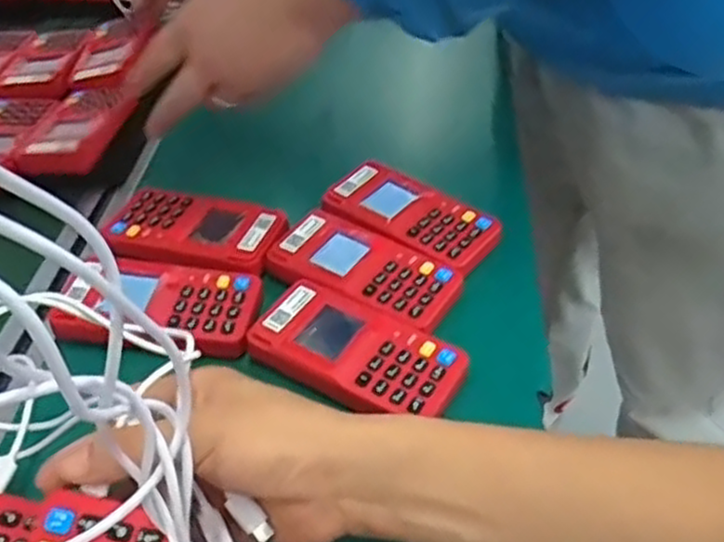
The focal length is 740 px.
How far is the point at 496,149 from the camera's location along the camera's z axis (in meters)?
0.613

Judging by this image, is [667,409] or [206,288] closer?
[206,288]

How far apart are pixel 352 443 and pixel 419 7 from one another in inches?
9.65

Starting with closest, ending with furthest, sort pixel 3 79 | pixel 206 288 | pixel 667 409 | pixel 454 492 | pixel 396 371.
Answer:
pixel 454 492
pixel 396 371
pixel 206 288
pixel 3 79
pixel 667 409

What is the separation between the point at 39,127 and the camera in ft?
1.922

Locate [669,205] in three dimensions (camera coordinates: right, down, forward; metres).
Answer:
(0.250, -0.053, 0.604)

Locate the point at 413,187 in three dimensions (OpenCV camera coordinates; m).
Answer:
(0.037, -0.061, 0.539)

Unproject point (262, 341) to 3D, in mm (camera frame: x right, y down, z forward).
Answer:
(-57, 41, 429)

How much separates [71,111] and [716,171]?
507 millimetres

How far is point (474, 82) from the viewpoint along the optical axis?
25.16 inches

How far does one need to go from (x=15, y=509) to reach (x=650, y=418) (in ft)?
2.035

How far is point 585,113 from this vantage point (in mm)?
630

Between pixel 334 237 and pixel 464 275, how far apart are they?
0.090 metres

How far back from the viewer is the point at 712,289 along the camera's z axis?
63.8 centimetres

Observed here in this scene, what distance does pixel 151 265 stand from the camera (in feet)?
1.563

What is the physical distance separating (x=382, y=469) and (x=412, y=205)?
25.1 centimetres

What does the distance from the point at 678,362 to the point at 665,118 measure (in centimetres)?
25.3

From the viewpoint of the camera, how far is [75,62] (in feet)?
2.166

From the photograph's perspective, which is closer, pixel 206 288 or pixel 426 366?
pixel 426 366

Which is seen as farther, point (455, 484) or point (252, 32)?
point (252, 32)

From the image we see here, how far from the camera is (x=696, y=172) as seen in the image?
1.896 ft

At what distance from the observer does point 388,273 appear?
474 mm

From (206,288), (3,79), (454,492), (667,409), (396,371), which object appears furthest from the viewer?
(667,409)
